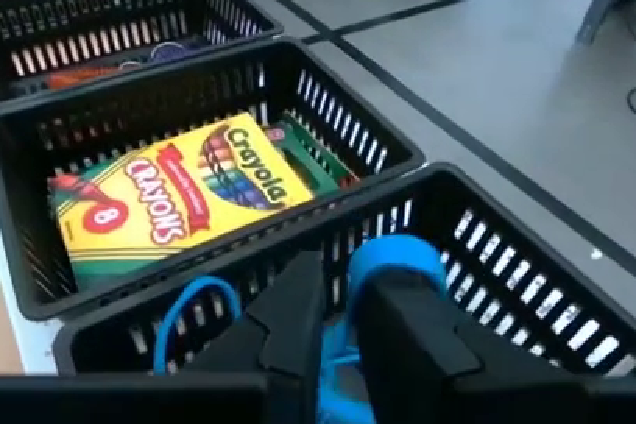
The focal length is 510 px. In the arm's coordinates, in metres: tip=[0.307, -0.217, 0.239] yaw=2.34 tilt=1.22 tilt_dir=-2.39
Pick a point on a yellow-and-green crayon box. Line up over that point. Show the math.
Yellow-and-green crayon box: pixel (175, 198)
Going straight down, the gripper lands: below the image
Error right in the image ≈ -0.056 m
Error up in the image ≈ 0.085 m
Image right, in the arm's axes = (cos(yaw), sin(yaw)) = (cos(2.34), sin(2.34)) = (-0.696, 0.718)
Image up, in the arm's axes = (-sin(yaw), cos(yaw)) = (-0.718, -0.696)
Move = error right × image right + error up × image up = -0.056 × (-0.696, 0.718) + 0.085 × (-0.718, -0.696) = (-0.022, -0.099) m
Target = tip + move = (0.307, -0.217) + (-0.022, -0.099) = (0.285, -0.316) m
Distance to move = √((-0.022)² + (-0.099)²) = 0.101 m
Lined up to begin with (within 0.02 m)? 0.101 ≥ 0.02, so no
